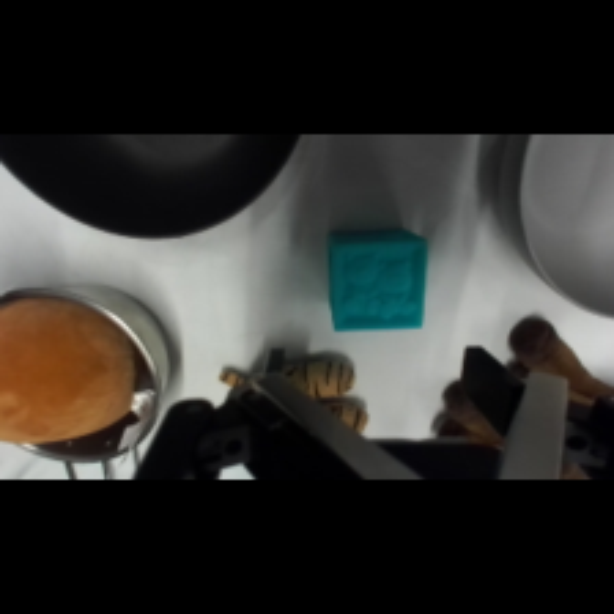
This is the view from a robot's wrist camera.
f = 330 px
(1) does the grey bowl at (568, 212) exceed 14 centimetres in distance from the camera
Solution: yes
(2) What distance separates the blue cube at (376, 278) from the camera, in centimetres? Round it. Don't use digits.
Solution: twenty centimetres
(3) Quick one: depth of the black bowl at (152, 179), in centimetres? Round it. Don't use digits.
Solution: twenty-two centimetres
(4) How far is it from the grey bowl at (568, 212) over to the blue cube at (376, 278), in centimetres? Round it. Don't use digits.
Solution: fifteen centimetres
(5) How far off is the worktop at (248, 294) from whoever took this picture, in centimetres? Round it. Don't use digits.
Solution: twenty-five centimetres
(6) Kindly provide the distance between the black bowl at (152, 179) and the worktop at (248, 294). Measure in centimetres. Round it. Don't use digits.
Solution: ten centimetres
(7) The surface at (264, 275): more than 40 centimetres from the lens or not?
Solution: no
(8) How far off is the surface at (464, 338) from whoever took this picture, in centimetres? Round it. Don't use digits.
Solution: twenty-seven centimetres
